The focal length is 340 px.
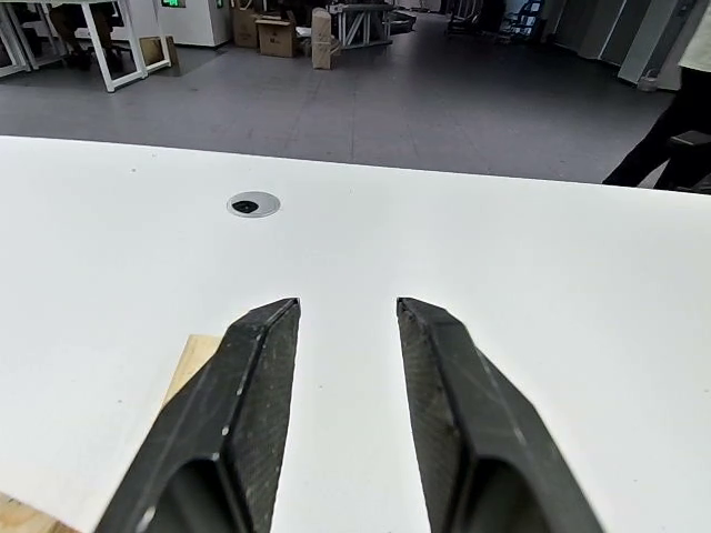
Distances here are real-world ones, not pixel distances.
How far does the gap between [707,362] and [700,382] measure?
0.095 feet

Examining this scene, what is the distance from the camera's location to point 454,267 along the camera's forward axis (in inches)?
12.79

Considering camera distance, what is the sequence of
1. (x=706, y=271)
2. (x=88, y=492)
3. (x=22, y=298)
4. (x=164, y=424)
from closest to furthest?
(x=164, y=424) < (x=88, y=492) < (x=22, y=298) < (x=706, y=271)

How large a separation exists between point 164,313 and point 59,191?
0.248 m

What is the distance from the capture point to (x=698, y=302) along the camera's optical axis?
0.314 m

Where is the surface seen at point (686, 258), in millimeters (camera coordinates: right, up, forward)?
(364, 33, 365)

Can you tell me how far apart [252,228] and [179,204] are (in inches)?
3.67

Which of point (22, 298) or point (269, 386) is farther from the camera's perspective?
point (22, 298)

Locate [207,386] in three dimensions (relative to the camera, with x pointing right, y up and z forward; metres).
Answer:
(-0.026, -0.018, 0.062)

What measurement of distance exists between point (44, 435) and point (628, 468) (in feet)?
1.089

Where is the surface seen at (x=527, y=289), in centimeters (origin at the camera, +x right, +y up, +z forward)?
(16.1, 0.0, 30.9)

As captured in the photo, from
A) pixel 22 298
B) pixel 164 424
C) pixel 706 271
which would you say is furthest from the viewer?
pixel 706 271

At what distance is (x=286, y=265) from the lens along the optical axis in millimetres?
309

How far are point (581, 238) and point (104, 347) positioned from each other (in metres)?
0.461

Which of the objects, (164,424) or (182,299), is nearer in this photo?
(164,424)

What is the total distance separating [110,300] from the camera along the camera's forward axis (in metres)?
0.263

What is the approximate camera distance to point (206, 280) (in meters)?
0.287

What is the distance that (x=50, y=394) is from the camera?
202 millimetres

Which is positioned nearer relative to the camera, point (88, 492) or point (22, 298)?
point (88, 492)

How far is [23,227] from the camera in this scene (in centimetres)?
32.2

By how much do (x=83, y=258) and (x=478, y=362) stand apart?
0.348 m

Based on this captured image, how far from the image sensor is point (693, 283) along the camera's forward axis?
0.335 metres

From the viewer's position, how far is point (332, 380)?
0.729 ft
